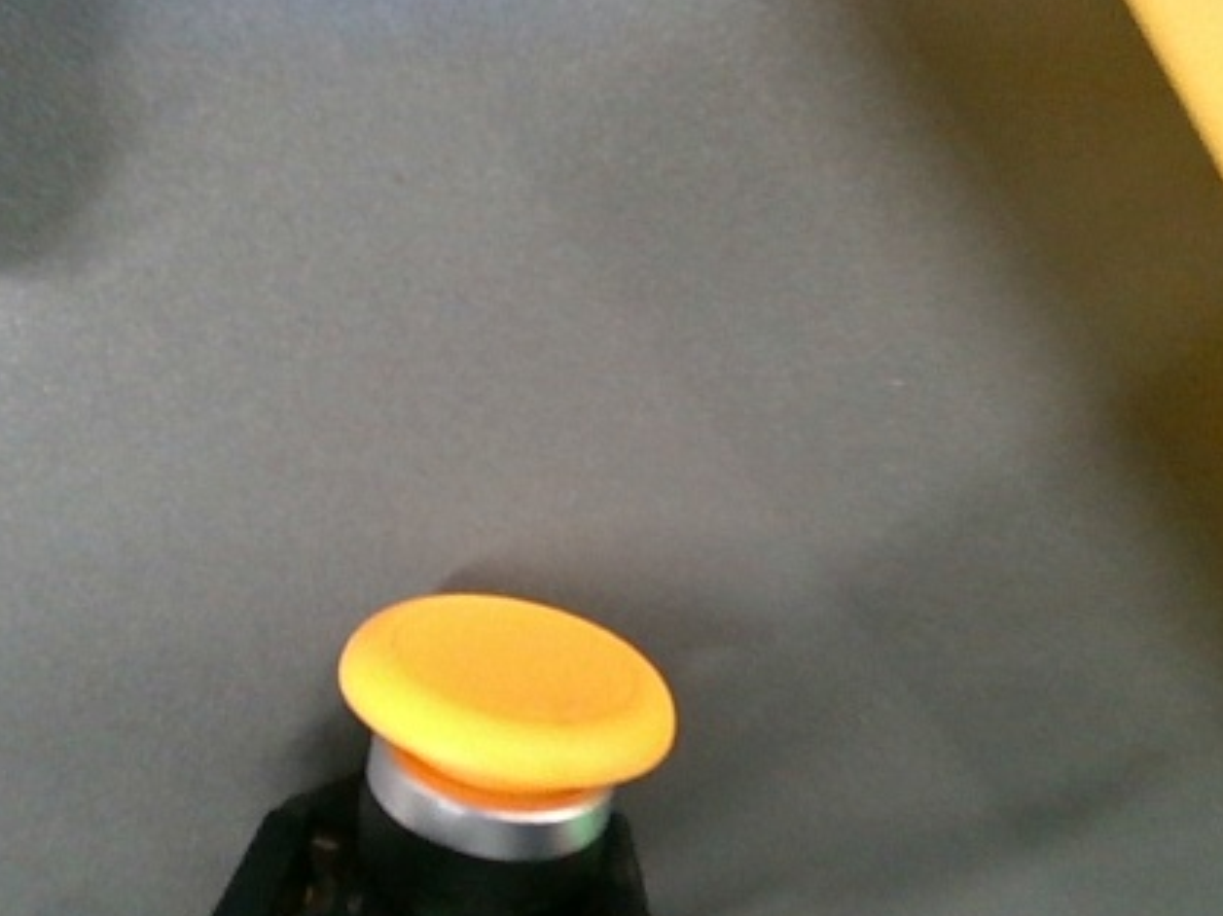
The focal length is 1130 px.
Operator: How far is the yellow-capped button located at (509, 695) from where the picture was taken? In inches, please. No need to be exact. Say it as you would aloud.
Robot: five inches
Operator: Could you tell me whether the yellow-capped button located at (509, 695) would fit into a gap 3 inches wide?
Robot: yep
